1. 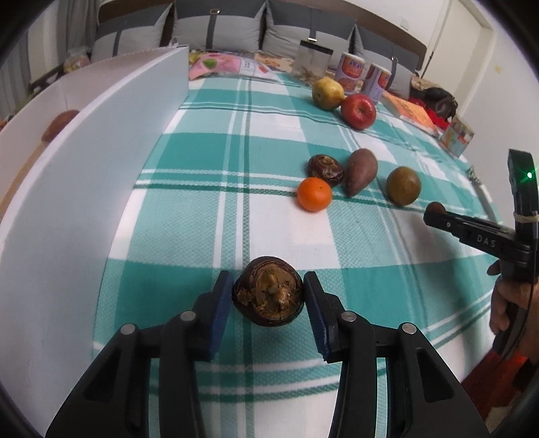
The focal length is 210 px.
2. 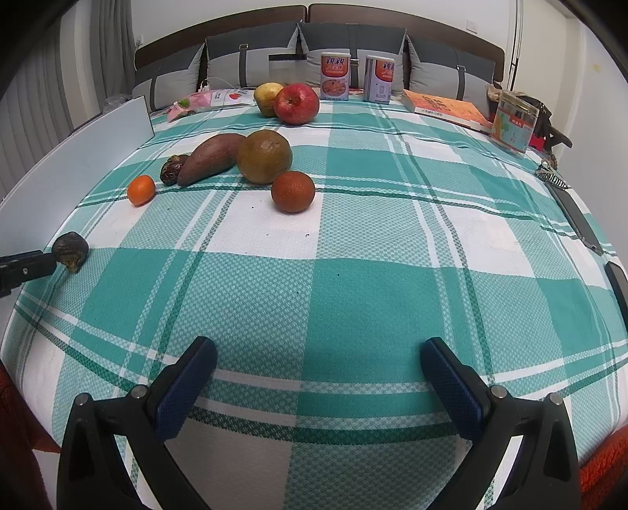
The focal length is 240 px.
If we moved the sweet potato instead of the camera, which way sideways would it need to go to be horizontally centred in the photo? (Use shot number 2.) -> Right.
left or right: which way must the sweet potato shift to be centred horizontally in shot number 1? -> Left.
